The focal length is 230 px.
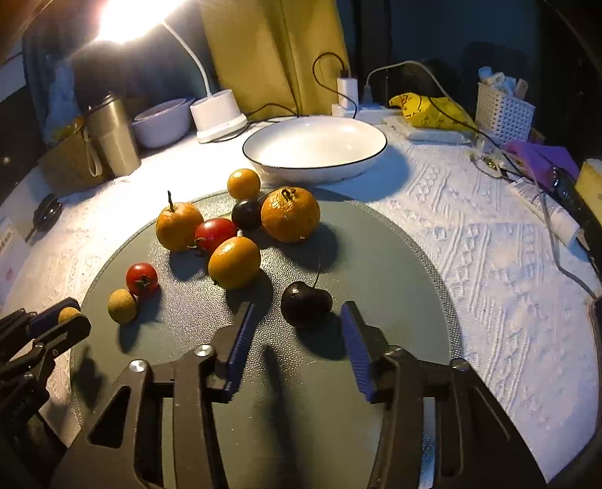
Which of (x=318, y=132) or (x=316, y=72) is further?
(x=316, y=72)

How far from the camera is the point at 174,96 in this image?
0.41 meters

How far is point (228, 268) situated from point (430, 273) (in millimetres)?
137

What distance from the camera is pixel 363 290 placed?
14.4 cm

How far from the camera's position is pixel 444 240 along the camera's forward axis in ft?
0.55

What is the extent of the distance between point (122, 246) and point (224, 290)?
0.494 ft

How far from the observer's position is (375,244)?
6.64 inches

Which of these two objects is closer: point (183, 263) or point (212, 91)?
point (183, 263)

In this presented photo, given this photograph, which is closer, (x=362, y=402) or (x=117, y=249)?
(x=362, y=402)

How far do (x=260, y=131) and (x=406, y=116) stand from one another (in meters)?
0.23

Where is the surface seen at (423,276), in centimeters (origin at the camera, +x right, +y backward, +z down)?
(8.7, -14.4, 2.1)

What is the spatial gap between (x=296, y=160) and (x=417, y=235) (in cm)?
17.0

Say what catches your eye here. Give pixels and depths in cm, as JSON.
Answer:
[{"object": "dark round fruit", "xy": [247, 213], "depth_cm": 17.8}, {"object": "empty white bowl", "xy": [316, 149], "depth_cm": 28.7}, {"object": "white textured tablecloth", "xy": [489, 245], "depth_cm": 15.5}, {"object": "dark cherry", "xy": [306, 303], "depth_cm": 12.0}]

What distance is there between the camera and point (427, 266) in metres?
0.15

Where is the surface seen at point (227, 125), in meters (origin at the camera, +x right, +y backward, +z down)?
(-0.134, -0.380, -0.227)

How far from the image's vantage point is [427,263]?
151 millimetres

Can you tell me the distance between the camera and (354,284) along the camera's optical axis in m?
0.15

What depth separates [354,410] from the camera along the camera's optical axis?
9.6 centimetres
